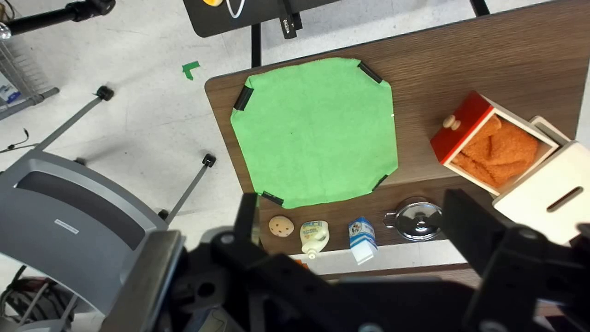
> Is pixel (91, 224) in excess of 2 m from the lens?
no
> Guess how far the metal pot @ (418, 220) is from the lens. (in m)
~0.699 m
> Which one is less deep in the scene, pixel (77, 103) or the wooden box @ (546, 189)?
the wooden box @ (546, 189)
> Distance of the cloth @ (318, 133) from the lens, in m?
~0.642 m
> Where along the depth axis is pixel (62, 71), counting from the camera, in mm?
~1452 mm
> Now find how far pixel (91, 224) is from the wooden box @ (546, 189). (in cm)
~119.7 cm
